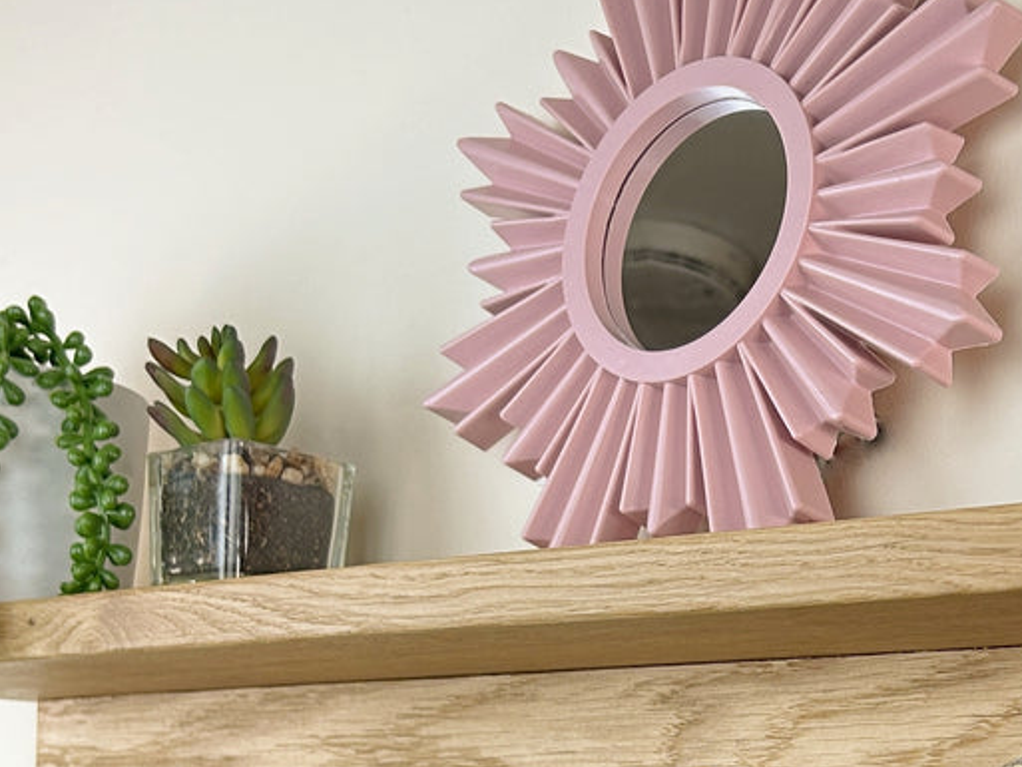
(1) Guess the length of the round mirror glass. (in cm) Round it.
Solution: Around 9 cm
(2) the depth at the round mirror glass? (in cm) Round it.
Solution: Around 109 cm
